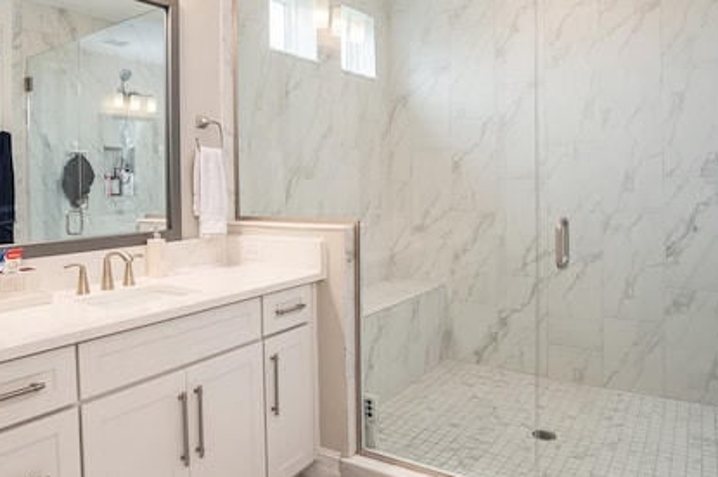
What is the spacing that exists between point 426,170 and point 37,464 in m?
2.14

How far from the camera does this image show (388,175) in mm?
2905

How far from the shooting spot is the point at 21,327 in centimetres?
137

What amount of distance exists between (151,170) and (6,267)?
0.75m

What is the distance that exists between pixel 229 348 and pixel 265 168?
1.11m

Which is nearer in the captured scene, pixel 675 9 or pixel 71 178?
pixel 71 178

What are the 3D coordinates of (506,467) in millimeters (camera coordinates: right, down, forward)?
(556, 887, 2333)

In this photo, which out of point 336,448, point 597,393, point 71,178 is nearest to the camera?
point 71,178

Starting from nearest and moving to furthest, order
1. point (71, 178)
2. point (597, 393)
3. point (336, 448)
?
point (71, 178)
point (336, 448)
point (597, 393)

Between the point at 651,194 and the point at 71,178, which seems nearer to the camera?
the point at 71,178

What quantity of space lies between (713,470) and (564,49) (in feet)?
6.02

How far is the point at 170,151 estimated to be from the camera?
7.53ft

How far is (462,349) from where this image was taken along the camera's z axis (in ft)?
9.32

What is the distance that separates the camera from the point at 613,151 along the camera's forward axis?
271 centimetres

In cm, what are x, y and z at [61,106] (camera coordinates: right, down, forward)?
(-109, -48, 184)

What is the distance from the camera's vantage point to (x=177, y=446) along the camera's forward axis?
1665mm

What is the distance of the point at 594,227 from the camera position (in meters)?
2.76

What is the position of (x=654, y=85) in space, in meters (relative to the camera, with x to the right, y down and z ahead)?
(1.32, -0.70, 2.62)

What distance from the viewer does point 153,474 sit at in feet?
5.21

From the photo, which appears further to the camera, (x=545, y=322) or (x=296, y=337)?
(x=545, y=322)

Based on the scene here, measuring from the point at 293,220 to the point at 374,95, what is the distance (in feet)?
2.88

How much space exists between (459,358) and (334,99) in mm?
1468

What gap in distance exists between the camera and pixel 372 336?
2563 mm
